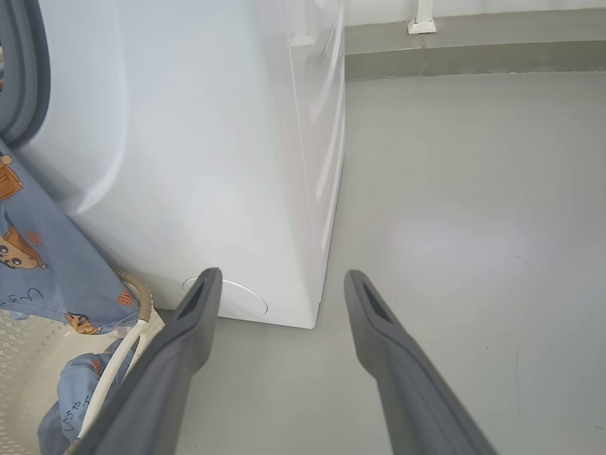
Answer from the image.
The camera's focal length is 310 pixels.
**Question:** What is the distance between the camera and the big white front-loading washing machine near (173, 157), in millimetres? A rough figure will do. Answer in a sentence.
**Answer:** The estimated depth of the big white front-loading washing machine near (173, 157) from the camera is 213mm.

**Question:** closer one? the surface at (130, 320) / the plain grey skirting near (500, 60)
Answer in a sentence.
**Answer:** Of the surface at (130, 320) and the plain grey skirting near (500, 60), the camera is closer to the surface at (130, 320).

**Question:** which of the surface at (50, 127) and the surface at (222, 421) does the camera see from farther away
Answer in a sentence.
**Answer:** Between the surface at (50, 127) and the surface at (222, 421), the greater distance from the camera belongs to the surface at (222, 421).

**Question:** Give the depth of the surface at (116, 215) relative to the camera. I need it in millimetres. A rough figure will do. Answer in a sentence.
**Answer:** The scene depth at the surface at (116, 215) is 279mm.

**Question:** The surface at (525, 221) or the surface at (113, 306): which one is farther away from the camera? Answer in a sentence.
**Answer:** Ranking the surface at (525, 221) and the surface at (113, 306) by depth, the farther comes out as the surface at (525, 221).

